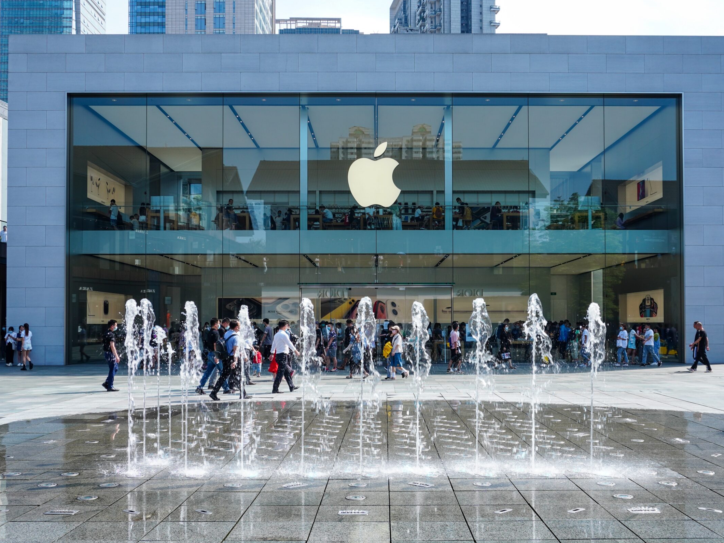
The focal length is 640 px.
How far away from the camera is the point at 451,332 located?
2111 cm

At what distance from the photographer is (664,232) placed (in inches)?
900

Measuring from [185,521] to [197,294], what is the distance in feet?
60.4

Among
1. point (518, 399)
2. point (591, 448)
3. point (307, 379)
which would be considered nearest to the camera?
point (591, 448)

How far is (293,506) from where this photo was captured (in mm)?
5845

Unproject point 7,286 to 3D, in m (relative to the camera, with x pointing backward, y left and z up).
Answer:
(-22.80, 12.38, -0.53)

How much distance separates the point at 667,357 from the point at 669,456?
1657 centimetres

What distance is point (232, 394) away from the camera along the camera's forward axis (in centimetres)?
1489

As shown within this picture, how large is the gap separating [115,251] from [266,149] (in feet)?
21.6

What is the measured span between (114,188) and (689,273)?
20675 millimetres

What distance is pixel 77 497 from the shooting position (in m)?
6.16

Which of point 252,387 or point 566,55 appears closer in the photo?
point 252,387

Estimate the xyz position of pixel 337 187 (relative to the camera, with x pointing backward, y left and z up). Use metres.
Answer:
(-23.52, 0.90, 3.06)

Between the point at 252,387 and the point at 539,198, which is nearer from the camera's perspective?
the point at 252,387

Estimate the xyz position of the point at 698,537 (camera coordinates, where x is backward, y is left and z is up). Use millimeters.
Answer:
(-4878, -2587, -2044)

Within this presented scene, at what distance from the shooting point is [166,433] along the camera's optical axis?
9.75 m

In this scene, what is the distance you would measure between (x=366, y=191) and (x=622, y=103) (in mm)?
9795

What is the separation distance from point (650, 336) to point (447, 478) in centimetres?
1739

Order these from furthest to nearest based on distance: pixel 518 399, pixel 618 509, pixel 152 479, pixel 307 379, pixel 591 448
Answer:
pixel 307 379
pixel 518 399
pixel 591 448
pixel 152 479
pixel 618 509

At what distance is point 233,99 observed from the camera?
23516mm

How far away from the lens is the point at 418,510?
5.70 metres

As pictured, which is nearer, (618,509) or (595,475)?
(618,509)

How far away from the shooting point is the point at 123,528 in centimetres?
525
